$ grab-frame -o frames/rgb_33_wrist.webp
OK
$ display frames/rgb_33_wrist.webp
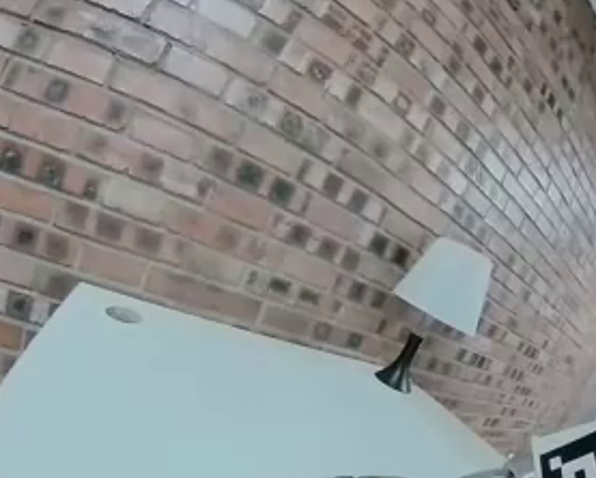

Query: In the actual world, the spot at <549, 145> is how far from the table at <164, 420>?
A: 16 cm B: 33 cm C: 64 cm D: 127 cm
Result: D
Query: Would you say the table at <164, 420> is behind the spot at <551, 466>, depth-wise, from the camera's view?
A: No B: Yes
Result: B
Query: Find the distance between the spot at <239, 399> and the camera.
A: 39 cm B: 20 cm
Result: A
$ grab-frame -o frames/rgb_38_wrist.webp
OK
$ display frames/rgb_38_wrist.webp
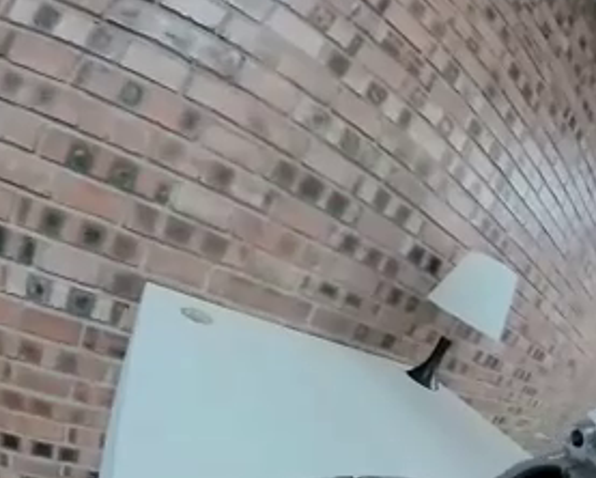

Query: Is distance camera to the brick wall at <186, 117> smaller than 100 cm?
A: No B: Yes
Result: B
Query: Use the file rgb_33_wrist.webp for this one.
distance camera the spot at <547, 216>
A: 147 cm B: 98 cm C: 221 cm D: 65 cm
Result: B
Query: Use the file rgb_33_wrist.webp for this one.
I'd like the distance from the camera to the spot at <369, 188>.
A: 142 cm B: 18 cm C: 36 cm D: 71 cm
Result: D
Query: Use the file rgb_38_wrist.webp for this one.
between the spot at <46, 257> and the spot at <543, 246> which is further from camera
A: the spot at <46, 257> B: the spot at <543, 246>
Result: B
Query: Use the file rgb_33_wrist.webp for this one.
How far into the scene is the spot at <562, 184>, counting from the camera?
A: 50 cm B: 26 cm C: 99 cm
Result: C
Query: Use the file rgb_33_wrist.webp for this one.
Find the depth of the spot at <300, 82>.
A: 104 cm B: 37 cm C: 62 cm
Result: C
